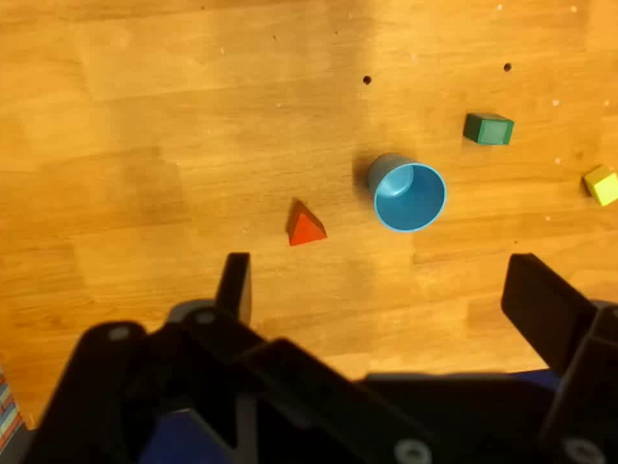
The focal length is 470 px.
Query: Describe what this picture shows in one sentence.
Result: A black gripper is held over a wooden surface with a blue cup and a few small coloured blocks on it.
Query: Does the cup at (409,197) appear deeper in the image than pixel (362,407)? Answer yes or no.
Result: yes
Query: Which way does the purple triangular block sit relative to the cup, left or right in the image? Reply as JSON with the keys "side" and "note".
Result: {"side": "left", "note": "The triangular block is red, not purple."}
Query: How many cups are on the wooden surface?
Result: Just one
